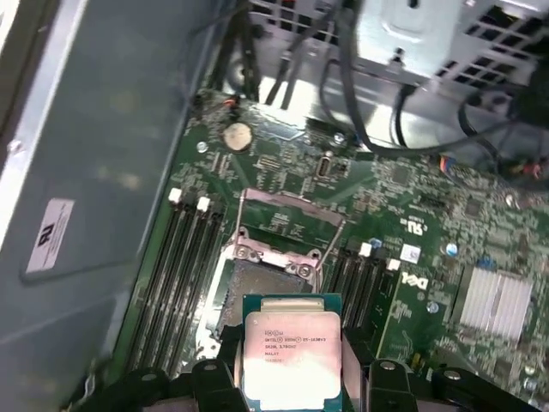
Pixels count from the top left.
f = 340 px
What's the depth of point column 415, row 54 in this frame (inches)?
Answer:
6.8 in
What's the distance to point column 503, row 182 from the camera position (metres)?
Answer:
0.248 m
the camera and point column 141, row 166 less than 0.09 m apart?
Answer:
No
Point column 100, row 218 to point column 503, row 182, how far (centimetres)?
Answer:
27.2 cm
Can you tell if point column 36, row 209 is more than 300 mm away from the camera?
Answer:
No
